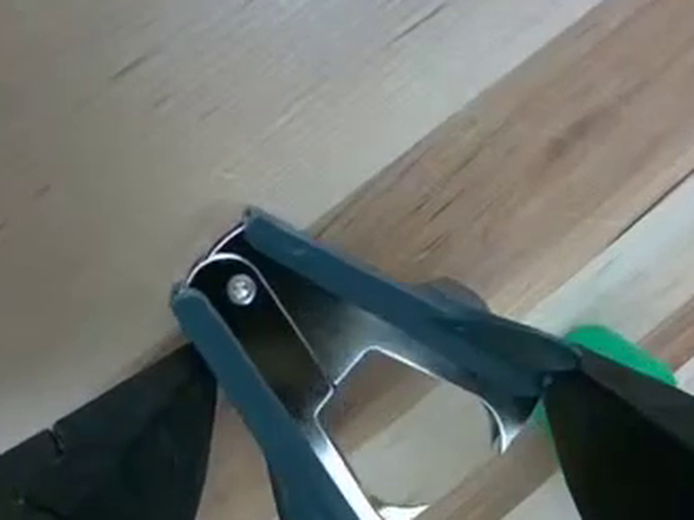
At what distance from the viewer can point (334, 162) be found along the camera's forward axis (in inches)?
4.02

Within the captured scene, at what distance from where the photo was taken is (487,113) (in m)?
0.110

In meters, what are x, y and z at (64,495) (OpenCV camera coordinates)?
(-0.025, 0.021, 0.060)

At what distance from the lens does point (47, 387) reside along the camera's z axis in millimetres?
96

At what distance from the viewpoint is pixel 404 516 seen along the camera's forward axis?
13.8 cm

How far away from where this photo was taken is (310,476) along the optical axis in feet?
0.327

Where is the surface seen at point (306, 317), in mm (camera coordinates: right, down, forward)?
(-6, 8, 100)

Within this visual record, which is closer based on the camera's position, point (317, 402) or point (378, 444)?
point (317, 402)

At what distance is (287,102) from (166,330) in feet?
0.123

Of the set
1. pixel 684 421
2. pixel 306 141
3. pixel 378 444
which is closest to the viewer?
pixel 684 421

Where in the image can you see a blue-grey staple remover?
(340,374)

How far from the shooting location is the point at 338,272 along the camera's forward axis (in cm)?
9.8

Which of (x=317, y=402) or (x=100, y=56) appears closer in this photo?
(x=100, y=56)

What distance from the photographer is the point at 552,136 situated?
0.386 ft

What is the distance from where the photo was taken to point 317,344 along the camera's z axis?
10.1 centimetres

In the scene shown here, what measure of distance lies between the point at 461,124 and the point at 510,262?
0.029 m

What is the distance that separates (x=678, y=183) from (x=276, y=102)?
0.276 feet

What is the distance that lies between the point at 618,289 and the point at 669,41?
0.047m
